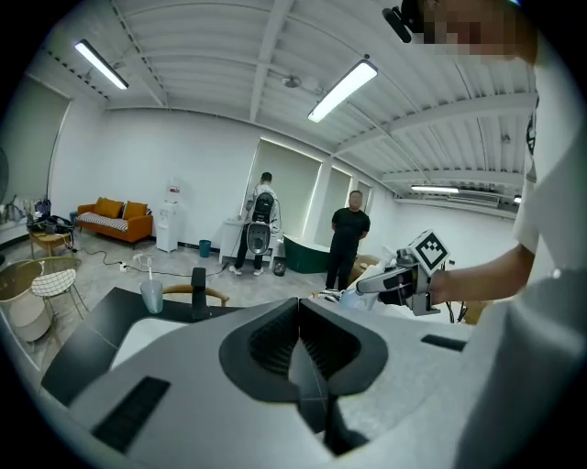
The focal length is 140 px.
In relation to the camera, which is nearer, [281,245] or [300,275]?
[300,275]

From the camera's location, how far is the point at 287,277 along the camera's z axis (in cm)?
238.5

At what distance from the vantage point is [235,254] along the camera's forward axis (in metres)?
2.261

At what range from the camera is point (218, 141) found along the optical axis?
7.172 feet

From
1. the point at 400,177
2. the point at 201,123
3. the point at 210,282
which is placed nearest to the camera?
the point at 210,282

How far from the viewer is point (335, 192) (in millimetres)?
3350

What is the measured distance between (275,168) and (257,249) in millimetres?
1828

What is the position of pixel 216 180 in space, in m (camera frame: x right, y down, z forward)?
(-1.489, -0.998, 2.342)

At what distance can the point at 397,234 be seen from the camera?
411.6 centimetres

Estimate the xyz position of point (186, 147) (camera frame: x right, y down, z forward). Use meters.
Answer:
(-2.051, -1.635, 1.967)

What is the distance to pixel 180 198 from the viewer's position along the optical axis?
2.123 metres

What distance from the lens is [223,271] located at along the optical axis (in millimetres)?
1996

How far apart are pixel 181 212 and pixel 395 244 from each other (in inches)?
236.00

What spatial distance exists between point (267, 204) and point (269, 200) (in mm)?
70

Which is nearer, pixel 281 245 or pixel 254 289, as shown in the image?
pixel 254 289

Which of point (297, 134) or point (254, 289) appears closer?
point (254, 289)

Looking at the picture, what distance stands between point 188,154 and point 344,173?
3.542 meters

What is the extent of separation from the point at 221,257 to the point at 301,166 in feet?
8.233

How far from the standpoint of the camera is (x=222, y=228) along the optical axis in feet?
8.367

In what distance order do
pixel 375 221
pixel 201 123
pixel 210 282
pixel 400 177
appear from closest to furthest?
pixel 210 282 → pixel 201 123 → pixel 400 177 → pixel 375 221

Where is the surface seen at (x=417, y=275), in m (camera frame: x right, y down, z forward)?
(0.214, 0.074, 0.190)

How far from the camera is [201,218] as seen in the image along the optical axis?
92.68 inches

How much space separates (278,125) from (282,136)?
1.214 feet
